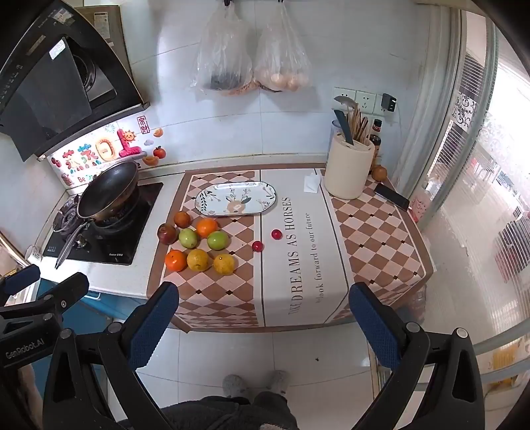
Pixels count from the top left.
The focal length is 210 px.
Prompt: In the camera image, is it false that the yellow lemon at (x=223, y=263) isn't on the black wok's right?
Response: yes

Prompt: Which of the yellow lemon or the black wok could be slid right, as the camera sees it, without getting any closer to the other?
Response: the yellow lemon

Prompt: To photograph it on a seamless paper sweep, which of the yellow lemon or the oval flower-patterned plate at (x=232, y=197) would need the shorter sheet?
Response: the yellow lemon

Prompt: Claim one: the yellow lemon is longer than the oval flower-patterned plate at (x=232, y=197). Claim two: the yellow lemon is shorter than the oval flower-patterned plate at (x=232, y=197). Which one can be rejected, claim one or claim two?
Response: claim one

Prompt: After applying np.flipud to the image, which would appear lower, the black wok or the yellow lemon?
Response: the black wok

